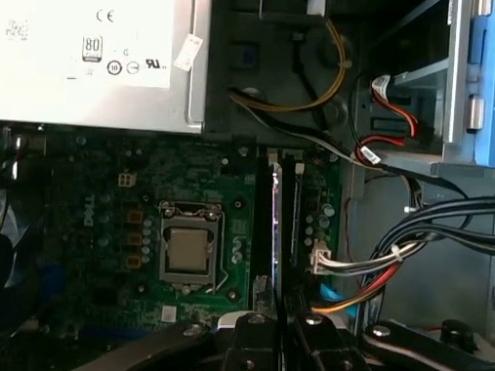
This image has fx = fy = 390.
<question>What would a ruler say the CPU socket at pixel [190, 225] is, lengthwise? Give it in cm.</question>
<answer>7 cm</answer>
<question>I'm about to grab the CPU socket at pixel [190, 225]. How wide is it? Give it in cm.</question>
<answer>5 cm</answer>
